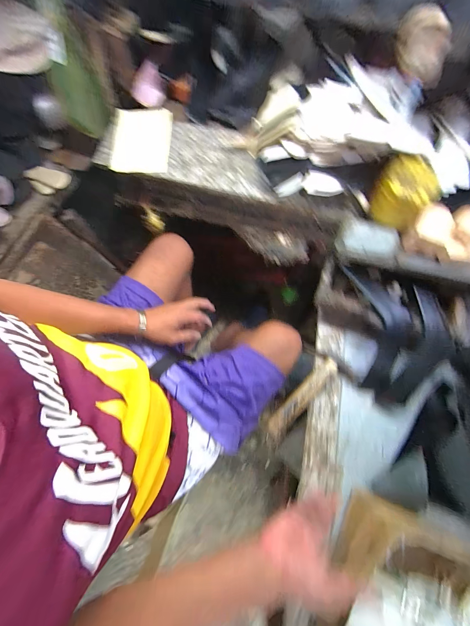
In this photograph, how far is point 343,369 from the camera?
1.912 feet

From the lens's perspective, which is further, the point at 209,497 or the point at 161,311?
the point at 209,497

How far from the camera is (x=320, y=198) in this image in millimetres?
493

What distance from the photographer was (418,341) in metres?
0.541

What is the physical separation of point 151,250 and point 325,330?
0.459 meters

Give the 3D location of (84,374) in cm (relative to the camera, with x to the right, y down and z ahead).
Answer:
(-19.0, 7.8, 32.3)

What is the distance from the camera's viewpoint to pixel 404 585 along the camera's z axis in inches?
16.19

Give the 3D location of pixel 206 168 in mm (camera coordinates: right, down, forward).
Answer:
(-61, -314, 553)

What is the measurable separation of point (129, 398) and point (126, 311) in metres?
0.206

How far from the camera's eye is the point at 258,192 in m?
0.535

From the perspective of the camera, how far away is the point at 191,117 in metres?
0.595

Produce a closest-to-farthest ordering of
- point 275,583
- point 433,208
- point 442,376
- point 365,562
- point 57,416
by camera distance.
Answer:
1. point 57,416
2. point 275,583
3. point 365,562
4. point 433,208
5. point 442,376

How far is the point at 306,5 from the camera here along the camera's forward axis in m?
0.559

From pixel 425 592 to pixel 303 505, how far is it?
0.773 ft

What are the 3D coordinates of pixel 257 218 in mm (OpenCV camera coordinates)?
(52, -216, 584)

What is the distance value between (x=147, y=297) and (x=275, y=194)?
0.352 meters

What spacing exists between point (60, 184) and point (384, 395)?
95.7 centimetres

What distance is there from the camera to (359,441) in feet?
1.846

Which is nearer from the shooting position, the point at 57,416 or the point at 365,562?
the point at 57,416

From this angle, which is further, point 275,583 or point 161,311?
point 161,311

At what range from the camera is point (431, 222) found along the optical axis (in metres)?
0.457

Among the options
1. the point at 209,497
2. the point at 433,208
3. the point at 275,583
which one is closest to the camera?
the point at 275,583

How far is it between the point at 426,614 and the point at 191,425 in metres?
0.458
